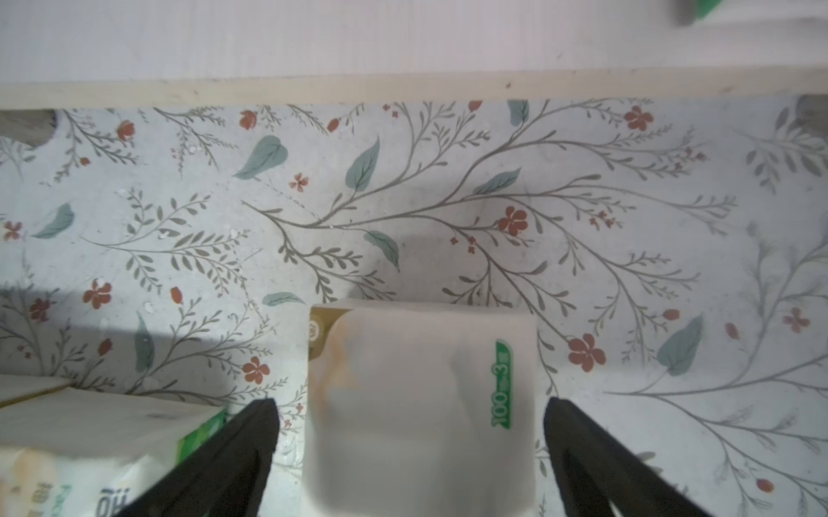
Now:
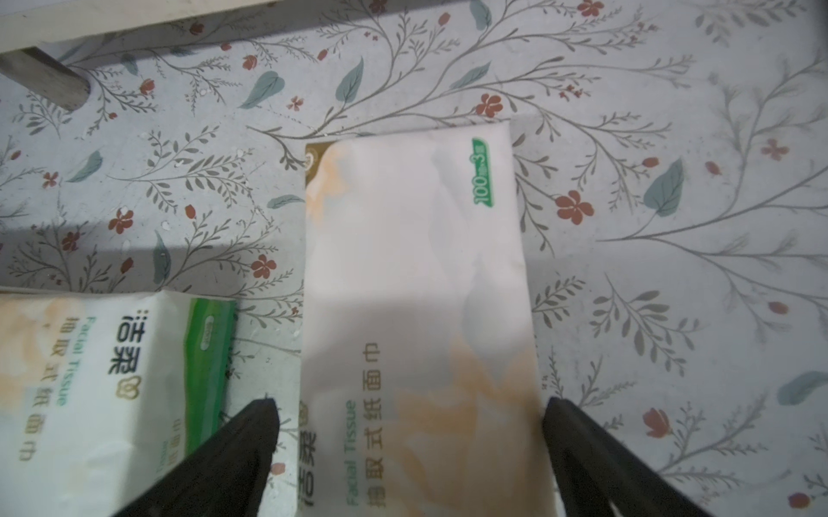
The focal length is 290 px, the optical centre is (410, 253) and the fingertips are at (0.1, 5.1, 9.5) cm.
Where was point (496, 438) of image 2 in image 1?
out of view
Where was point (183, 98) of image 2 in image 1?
[168, 153]
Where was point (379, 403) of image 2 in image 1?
out of view
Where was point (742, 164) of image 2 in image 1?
[762, 331]
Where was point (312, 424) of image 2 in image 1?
out of view
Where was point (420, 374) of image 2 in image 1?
out of view
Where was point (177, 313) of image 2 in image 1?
[163, 467]
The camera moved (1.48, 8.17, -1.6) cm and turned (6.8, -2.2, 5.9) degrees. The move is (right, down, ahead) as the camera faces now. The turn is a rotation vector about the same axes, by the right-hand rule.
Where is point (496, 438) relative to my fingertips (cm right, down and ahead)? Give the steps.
Match in image 1: out of view, so can't triangulate
Depth by eye: about 9.6 cm
Right of the camera: about 2.8 cm
Down from the camera: about 5.7 cm
From the fingertips = (right, down, depth) - fingertips = (2.8, 5.7, 9.6) - (0.1, 5.1, 9.5) = (2.7, 0.6, 0.1) cm
Between the fingers? maybe
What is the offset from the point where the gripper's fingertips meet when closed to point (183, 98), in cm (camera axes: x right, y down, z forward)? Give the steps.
Match in image 1: (168, 153)
Lens distortion: small
Corrected for the turn = (168, 153) rotated by (-6.8, 2.2, -5.9) degrees = (186, 216)
Shift in y = 216 - 98 = 118 px
Pixels from centre = 216 - 253 = -37 px
Depth = (focal length * move down - pixels from centre * move ahead) / shift = (290 * 8.17 - (-37) * (-1.6)) / 118 = (2369.3 - 59.2) / 118 = 2310.1 / 118 = 19.6 cm
Right of the camera: about -15.4 cm
Down from the camera: about -9.8 cm
From the fingertips = (right, down, depth) - fingertips = (-15.4, -9.8, 19.6) - (0.1, 5.1, 9.5) = (-15.5, -14.9, 10.1) cm
Between the fingers? no
